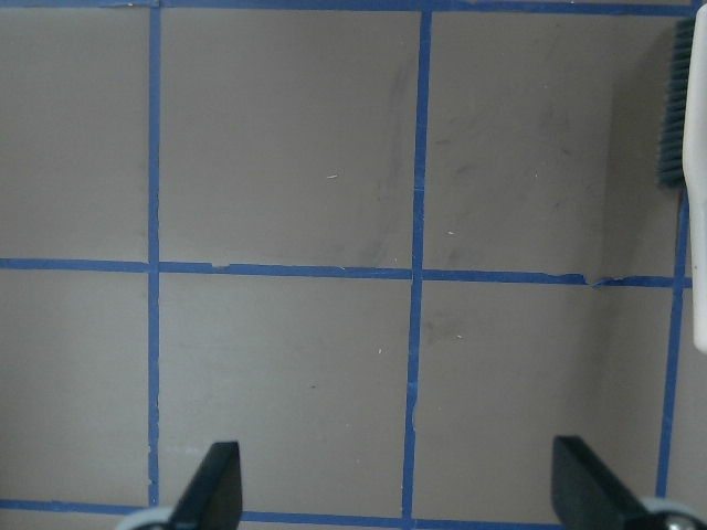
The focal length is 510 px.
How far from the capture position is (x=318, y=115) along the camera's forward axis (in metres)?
0.46

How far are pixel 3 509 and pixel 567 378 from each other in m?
0.56

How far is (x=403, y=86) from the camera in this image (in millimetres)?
457

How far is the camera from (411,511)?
0.49m

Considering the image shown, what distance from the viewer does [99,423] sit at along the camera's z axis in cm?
49.1

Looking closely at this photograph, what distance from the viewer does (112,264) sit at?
0.48 metres

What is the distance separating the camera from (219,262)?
475 mm

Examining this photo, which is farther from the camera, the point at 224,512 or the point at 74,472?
the point at 74,472

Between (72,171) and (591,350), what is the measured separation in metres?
0.51

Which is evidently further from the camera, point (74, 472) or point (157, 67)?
point (74, 472)

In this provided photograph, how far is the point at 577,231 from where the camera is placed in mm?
463

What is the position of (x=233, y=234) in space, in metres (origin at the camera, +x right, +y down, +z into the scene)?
(-0.112, -0.030, 0.472)

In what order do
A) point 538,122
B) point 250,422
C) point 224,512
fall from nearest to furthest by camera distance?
point 224,512 < point 538,122 < point 250,422

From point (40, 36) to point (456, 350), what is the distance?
0.47 metres

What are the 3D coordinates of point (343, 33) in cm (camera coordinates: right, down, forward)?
(-1.1, -20.7, 45.4)

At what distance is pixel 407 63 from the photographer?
1.493ft

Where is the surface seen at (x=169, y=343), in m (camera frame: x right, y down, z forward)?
(-0.174, 0.073, 0.482)

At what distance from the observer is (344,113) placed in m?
0.46

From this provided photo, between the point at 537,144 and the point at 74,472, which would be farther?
the point at 74,472

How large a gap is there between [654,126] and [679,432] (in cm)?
28.2

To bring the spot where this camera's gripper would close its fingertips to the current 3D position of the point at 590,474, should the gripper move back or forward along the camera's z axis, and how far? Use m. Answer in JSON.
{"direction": "back", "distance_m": 0.038}

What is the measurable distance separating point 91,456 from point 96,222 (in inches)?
8.90

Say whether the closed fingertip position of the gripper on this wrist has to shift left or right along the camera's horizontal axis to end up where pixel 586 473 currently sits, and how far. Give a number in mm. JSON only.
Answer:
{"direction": "right", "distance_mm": 43}

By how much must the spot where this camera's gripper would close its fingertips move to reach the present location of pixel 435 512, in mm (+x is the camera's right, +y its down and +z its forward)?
(65, 177, 329)

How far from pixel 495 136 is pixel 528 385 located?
0.23m

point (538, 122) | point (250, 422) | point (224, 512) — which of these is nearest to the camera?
point (224, 512)

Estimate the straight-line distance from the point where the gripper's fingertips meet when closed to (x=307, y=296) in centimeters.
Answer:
32.1
